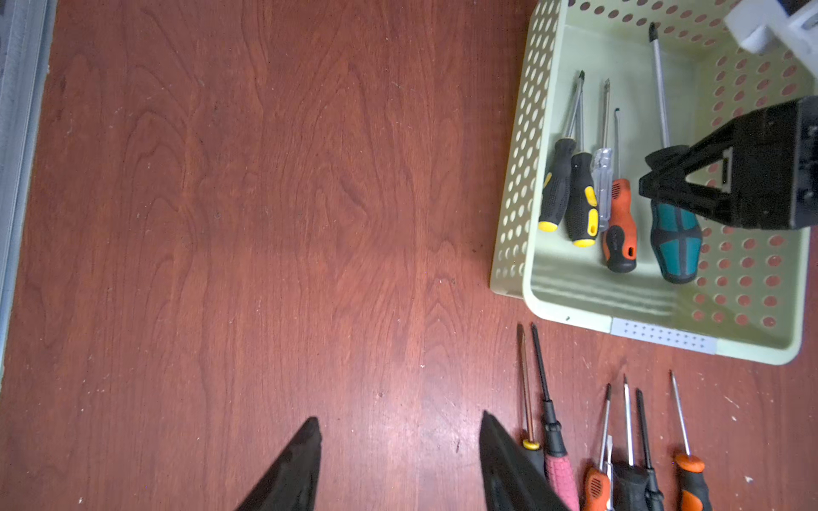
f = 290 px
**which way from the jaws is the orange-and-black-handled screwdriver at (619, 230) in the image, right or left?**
right

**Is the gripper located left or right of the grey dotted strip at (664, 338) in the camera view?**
left

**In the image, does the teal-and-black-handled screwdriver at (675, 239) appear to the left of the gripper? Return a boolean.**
false

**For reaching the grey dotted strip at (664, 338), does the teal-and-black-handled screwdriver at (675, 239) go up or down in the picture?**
down

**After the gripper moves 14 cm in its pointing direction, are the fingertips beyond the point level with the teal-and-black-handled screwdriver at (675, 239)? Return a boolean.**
false

